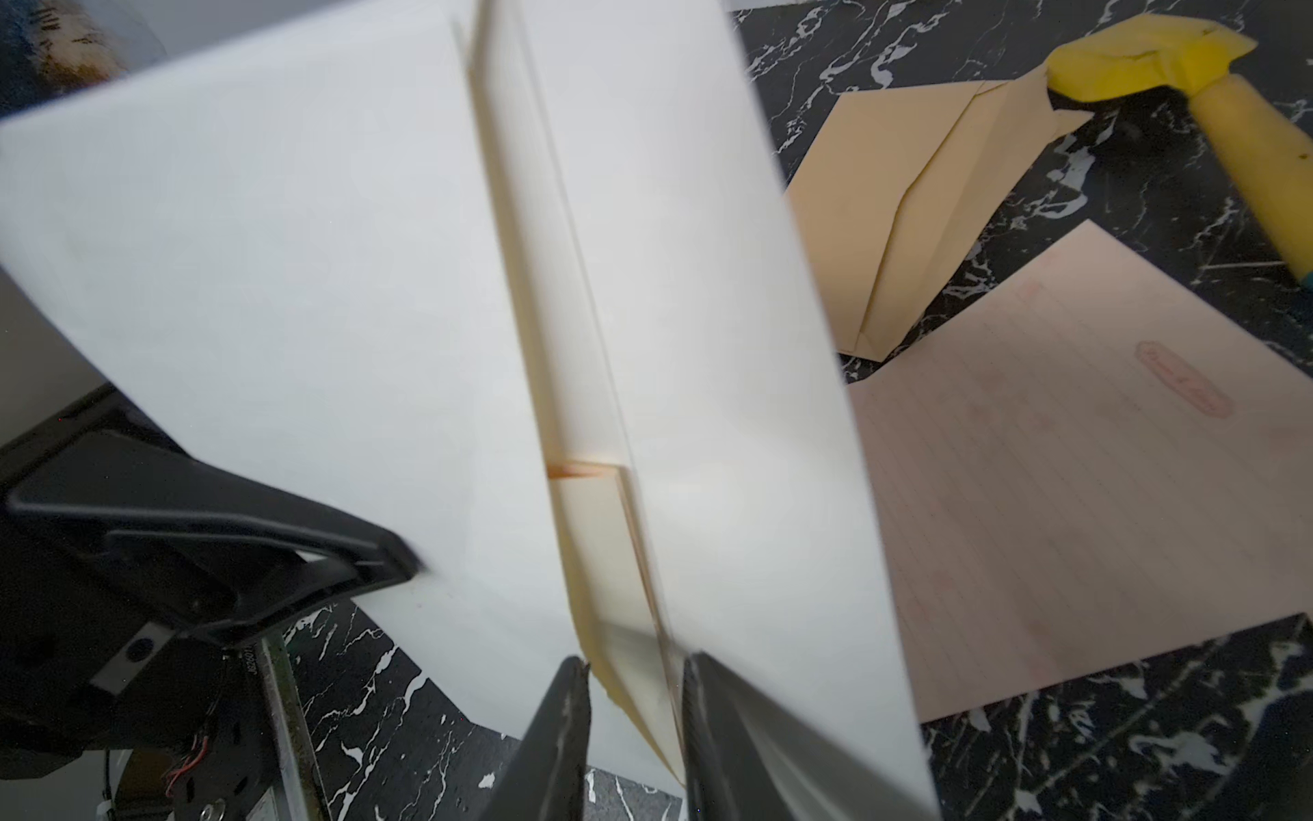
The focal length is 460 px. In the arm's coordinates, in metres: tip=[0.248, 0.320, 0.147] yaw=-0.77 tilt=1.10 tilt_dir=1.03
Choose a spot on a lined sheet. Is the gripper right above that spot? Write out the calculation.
Lined sheet: at (1066, 498)
Spot straight below the gripper: (765, 715)
Gap right in the image ≈ 0.131 m
Gap up in the image ≈ 0.069 m
Image right, in the arm's axes = (cos(yaw), sin(yaw)) = (cos(-0.77), sin(-0.77)) = (0.718, -0.696)
Image up, in the arm's axes = (-sin(yaw), cos(yaw)) = (0.696, 0.718)
Move = gap right * image right + gap up * image up = 0.131 * (0.718, -0.696) + 0.069 * (0.696, 0.718) = (0.142, -0.042) m
New position = tip + move = (0.248, 0.320) + (0.142, -0.042) = (0.390, 0.278) m
Distance to move = sqrt(0.142^2 + (-0.042)^2) = 0.148 m
Lined up (within 0.02 m)? 0.148 >= 0.02, so no
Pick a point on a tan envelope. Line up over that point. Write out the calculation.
Tan envelope: at (916, 212)
Spot straight below the gripper: (765, 715)
Gap right in the image ≈ 0.129 m
Gap up in the image ≈ 0.243 m
Image right, in the arm's axes = (cos(yaw), sin(yaw)) = (cos(-0.77), sin(-0.77)) = (0.718, -0.696)
Image up, in the arm's axes = (-sin(yaw), cos(yaw)) = (0.696, 0.718)
Move = gap right * image right + gap up * image up = 0.129 * (0.718, -0.696) + 0.243 * (0.696, 0.718) = (0.262, 0.085) m
New position = tip + move = (0.248, 0.320) + (0.262, 0.085) = (0.510, 0.405) m
Distance to move = sqrt(0.262^2 + 0.085^2) = 0.275 m
Lined up before the move (within 0.02 m)? 0.275 >= 0.02, so no
